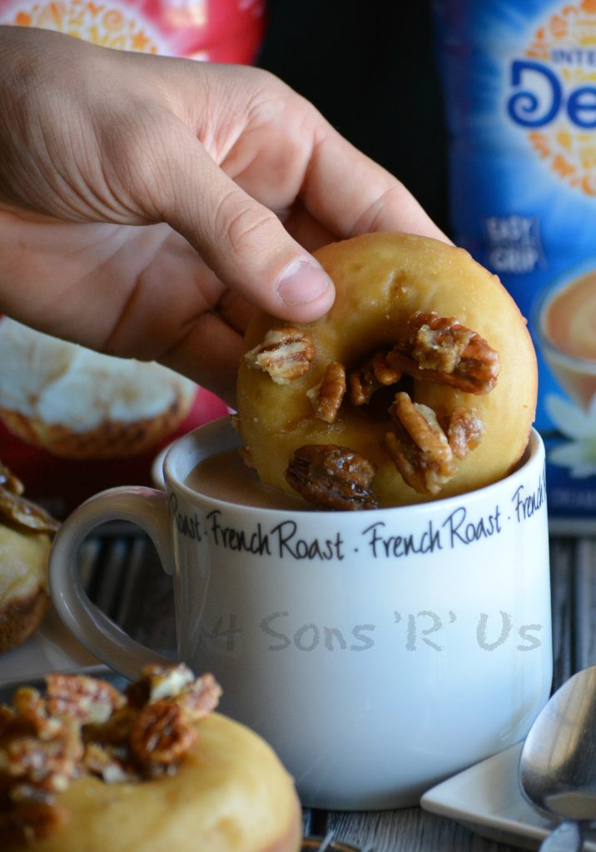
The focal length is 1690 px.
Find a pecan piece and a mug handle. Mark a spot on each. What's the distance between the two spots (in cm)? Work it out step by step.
Pecan piece: pixel (446, 354), depth ≈ 38.3 cm
Mug handle: pixel (70, 576), depth ≈ 43.4 cm
Gap across the image ≈ 10.7 cm
Depth gap = 43.4 − 38.3 = 5.1 cm
Distance = √(gap across the image² + depth gap²) = √(10.7² + 5.1²) = 11.9 cm
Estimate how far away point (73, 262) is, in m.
0.549
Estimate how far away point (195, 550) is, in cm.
40.4
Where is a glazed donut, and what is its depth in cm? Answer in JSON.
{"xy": [389, 379], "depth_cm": 40.3}
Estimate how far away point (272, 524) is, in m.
0.385
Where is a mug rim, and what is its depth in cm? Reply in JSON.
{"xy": [409, 507], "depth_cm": 38.2}
